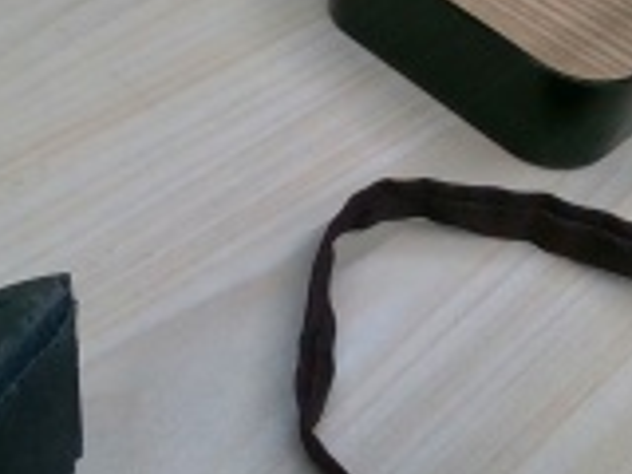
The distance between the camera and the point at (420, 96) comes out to 237 millimetres.
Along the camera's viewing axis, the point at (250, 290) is 196 millimetres out.
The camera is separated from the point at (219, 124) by 227 millimetres.
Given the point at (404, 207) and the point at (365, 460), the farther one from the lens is the point at (404, 207).
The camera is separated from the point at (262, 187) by 214 millimetres.
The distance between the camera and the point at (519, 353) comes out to 191 millimetres.
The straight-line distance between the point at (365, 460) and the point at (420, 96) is 107 millimetres.
